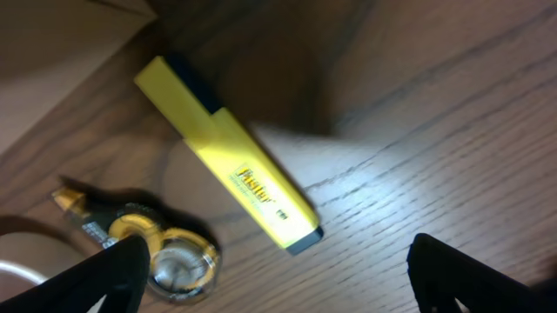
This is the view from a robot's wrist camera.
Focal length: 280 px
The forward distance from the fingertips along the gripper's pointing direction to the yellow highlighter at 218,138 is 0.05 m.
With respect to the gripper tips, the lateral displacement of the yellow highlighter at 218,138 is 0.03 m left.
